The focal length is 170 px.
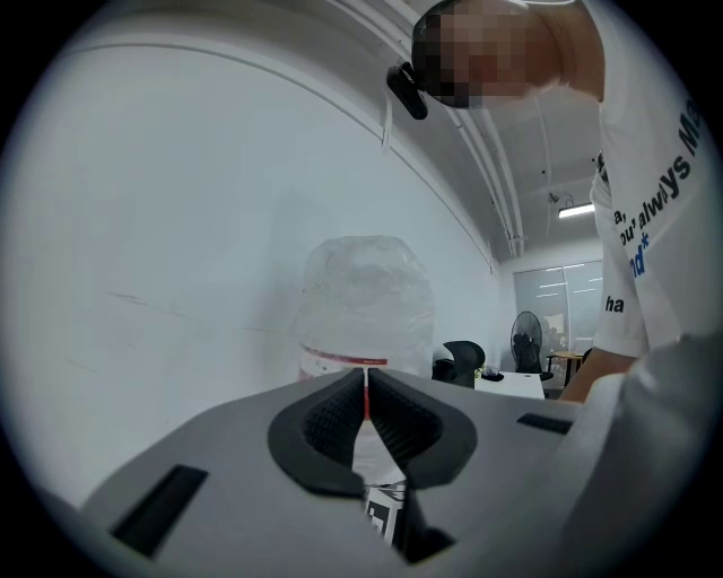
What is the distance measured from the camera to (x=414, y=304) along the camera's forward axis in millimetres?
255

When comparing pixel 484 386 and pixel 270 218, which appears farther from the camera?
pixel 484 386

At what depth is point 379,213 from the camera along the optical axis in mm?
648

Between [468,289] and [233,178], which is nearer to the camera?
[233,178]

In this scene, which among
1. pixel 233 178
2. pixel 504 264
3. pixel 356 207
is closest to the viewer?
pixel 233 178

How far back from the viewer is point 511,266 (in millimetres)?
3142

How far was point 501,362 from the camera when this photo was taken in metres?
3.195

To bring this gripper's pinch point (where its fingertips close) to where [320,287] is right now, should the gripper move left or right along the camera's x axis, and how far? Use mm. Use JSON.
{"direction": "left", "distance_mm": 70}

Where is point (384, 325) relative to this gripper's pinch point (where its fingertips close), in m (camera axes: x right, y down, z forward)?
(0.022, 0.003, 0.124)

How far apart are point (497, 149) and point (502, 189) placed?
57.8cm

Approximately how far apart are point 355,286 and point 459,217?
159.9 centimetres

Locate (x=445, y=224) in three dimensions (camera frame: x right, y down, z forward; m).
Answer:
(0.606, -0.453, 1.139)

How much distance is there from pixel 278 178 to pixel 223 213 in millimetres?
179

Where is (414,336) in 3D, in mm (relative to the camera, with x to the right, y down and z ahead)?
(78, 79, 249)

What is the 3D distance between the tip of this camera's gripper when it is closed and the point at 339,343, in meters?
0.128

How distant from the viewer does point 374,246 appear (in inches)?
9.51

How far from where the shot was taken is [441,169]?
4.260 ft

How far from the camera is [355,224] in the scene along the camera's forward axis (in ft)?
1.826

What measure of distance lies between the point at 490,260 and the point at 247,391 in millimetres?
3347

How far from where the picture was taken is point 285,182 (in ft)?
1.326

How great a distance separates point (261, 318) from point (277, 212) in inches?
10.38

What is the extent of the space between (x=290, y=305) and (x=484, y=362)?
1.064m

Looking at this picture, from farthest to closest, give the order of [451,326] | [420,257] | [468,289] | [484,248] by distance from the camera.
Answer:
[484,248] → [468,289] → [451,326] → [420,257]

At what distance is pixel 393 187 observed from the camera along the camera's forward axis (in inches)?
29.28

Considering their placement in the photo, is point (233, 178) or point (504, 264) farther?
point (504, 264)

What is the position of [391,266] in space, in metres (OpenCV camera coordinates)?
(0.041, -0.027, 0.240)

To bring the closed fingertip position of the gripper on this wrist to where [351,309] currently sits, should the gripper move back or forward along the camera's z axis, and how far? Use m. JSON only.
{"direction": "forward", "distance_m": 0.119}
